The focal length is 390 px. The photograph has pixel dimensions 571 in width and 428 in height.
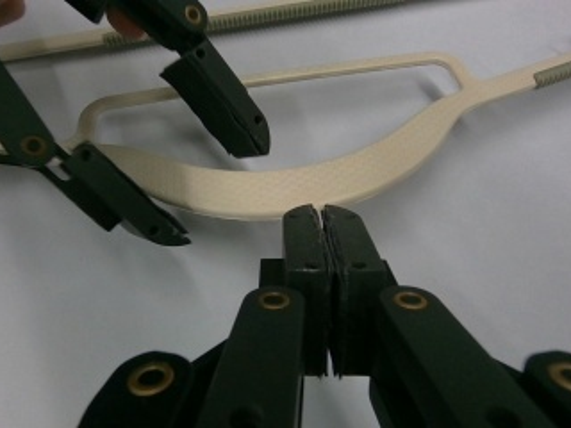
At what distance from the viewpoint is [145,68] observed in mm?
184

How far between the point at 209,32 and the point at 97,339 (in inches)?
5.82

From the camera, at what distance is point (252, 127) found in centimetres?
13.1

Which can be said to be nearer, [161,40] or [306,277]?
[306,277]

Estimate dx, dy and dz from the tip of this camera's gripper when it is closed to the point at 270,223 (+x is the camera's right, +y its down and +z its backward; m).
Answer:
(-0.014, -0.003, -0.030)

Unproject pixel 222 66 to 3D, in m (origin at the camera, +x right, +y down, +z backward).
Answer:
(-0.020, -0.047, -0.124)

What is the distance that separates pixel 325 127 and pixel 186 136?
5.9 centimetres

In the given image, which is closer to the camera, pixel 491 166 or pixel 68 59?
pixel 491 166

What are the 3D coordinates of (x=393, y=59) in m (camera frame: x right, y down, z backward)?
(0.049, -0.070, -0.175)

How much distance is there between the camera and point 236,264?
14.0 cm

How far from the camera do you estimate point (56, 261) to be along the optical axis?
0.470ft

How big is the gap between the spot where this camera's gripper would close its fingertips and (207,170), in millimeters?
36

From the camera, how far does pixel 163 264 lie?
14.1cm

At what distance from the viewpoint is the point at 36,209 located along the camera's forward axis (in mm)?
153

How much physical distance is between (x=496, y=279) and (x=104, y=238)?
0.470 feet

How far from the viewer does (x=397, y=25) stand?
0.190m

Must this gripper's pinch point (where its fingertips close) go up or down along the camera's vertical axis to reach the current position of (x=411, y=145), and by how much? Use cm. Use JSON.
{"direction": "up", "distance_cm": 2.8}

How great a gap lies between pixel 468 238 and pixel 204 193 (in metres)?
0.097

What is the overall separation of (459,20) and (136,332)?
20.1cm

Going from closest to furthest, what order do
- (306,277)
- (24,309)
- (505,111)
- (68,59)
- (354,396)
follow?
(306,277)
(354,396)
(24,309)
(505,111)
(68,59)

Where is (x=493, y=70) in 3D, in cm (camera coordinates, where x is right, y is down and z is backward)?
(9.5, -6.5, -17.6)

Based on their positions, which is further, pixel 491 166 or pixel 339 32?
pixel 339 32

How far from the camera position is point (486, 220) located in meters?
0.144

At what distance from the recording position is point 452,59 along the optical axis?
0.561ft

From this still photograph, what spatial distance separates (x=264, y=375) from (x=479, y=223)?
120mm

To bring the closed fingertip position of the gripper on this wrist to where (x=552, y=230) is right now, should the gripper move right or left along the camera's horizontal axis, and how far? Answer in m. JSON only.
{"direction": "right", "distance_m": 0.089}

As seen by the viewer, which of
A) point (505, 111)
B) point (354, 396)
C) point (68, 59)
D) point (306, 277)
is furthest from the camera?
point (68, 59)
